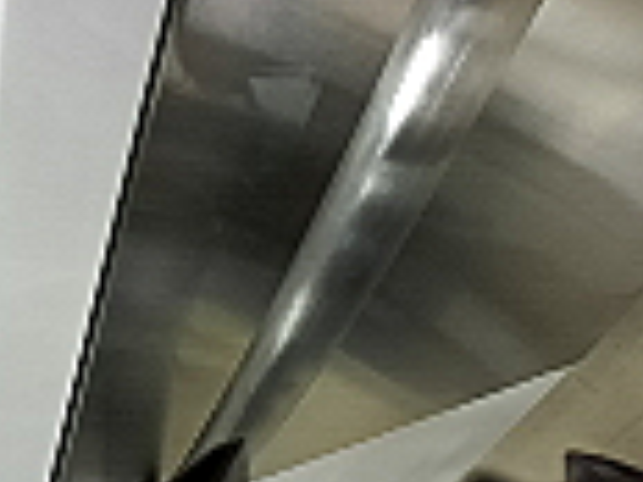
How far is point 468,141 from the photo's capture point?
0.812ft

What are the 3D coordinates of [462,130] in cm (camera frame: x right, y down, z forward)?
(5.0, -3.9, 17.6)

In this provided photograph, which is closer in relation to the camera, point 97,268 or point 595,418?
point 97,268

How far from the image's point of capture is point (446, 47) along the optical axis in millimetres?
157

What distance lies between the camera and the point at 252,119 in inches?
7.03

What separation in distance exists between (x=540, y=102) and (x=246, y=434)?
0.723ft

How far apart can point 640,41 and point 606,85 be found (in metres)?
0.03

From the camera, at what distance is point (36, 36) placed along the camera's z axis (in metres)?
0.13

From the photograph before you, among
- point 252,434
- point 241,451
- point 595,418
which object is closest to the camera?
point 241,451

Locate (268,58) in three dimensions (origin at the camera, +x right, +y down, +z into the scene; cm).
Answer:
(-1.7, -6.1, 16.7)

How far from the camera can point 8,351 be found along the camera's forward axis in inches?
7.93

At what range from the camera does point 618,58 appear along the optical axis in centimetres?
26.7

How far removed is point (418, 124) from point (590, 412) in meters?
0.82

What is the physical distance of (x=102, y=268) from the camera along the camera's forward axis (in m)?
0.20

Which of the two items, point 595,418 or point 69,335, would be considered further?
point 595,418

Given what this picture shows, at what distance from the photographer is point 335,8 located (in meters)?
0.17

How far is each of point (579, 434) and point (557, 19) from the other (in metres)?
0.80

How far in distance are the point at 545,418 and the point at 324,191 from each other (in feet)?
2.74

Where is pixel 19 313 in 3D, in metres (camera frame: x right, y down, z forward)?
(-0.112, 0.027, 0.191)

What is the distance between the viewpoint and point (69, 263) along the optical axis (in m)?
0.18

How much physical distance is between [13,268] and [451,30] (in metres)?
0.16

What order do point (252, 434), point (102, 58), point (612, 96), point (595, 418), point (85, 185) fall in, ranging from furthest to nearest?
point (595, 418) → point (612, 96) → point (252, 434) → point (85, 185) → point (102, 58)
